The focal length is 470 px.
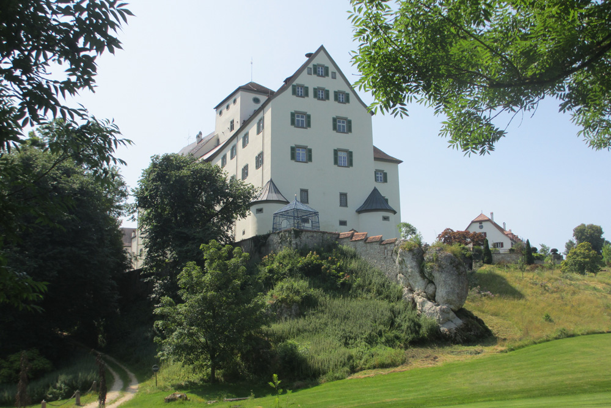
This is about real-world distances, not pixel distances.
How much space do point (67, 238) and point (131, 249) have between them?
5009 cm

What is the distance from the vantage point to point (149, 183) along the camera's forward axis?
31391mm

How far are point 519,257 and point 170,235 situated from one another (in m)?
27.1

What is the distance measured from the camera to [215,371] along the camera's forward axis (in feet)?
63.0

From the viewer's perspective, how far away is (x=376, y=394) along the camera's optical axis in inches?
504

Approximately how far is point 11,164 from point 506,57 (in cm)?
709

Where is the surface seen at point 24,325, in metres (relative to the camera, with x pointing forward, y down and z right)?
(24.97, 6.43, -14.87)

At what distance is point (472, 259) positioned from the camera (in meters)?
36.0

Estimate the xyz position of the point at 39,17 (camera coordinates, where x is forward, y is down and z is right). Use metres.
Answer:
(5.72, -2.26, -3.22)

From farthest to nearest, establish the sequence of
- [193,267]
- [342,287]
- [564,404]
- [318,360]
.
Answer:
[342,287]
[193,267]
[318,360]
[564,404]

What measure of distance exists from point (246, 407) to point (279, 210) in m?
19.8

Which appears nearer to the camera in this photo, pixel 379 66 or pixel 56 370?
pixel 379 66

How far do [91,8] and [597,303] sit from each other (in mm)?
27348

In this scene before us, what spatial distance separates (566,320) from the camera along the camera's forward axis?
21.2 metres

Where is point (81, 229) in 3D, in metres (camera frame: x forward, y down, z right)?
(27.55, 1.46, -13.06)

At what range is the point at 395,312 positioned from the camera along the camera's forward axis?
2106 cm

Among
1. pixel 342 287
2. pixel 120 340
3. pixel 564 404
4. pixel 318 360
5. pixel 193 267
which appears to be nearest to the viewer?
pixel 564 404

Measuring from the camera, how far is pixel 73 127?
6.35 metres

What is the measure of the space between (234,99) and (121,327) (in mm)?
27089

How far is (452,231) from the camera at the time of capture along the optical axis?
42062 millimetres

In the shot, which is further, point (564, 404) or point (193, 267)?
point (193, 267)

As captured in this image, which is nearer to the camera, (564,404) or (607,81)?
(607,81)

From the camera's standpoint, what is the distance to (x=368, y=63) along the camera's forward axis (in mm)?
7875
